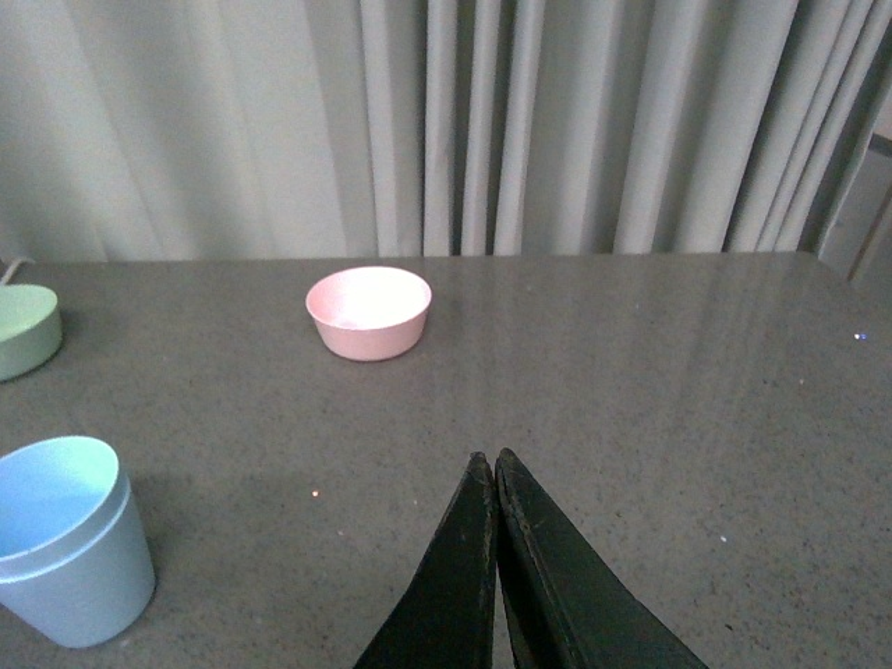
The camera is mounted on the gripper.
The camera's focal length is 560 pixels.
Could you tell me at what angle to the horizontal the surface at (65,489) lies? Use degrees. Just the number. 72
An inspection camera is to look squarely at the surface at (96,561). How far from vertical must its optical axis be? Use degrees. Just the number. 86
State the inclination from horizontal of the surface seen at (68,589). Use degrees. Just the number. 85
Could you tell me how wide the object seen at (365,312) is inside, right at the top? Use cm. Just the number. 11.2
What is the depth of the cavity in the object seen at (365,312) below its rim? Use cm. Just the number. 4.1
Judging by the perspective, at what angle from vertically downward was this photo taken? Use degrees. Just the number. 57
